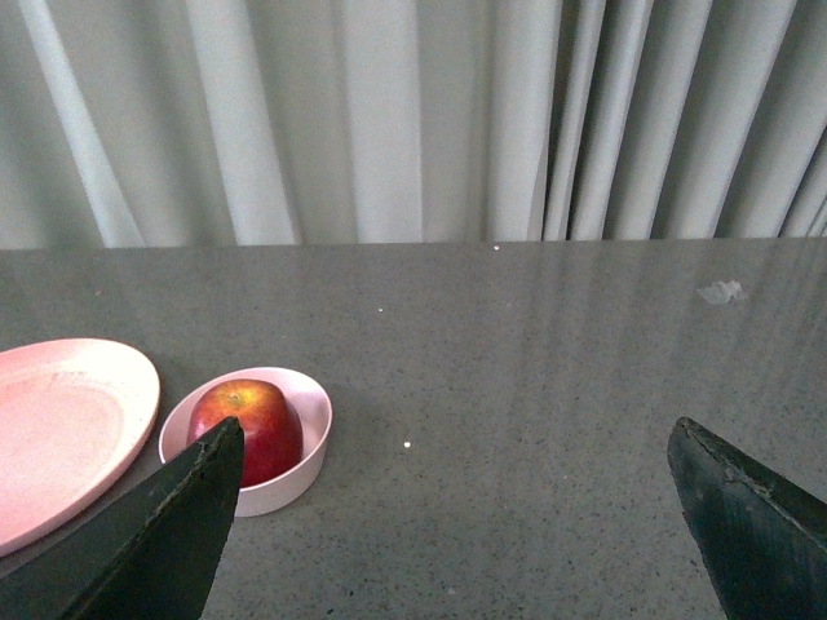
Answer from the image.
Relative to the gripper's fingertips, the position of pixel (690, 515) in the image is lower.
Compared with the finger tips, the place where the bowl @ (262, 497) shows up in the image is lower.
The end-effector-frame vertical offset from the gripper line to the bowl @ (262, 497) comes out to 202 millimeters down.
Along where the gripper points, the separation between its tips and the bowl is 155 millimeters.
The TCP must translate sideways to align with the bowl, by 107 millimeters left.
